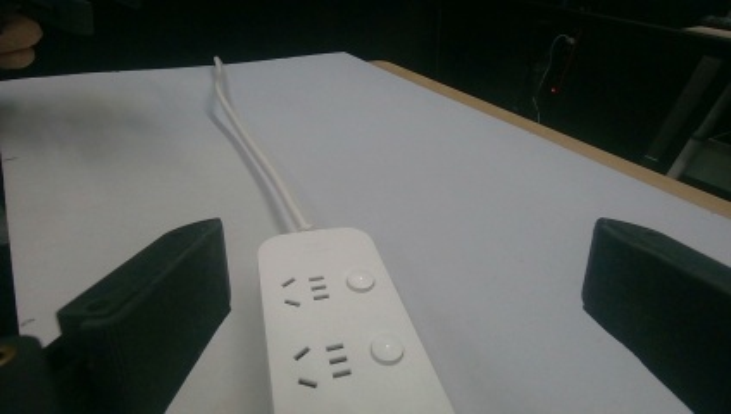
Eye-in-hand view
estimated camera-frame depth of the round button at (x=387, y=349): 0.17 m
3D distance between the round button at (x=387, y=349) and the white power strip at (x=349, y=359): 0.02 m
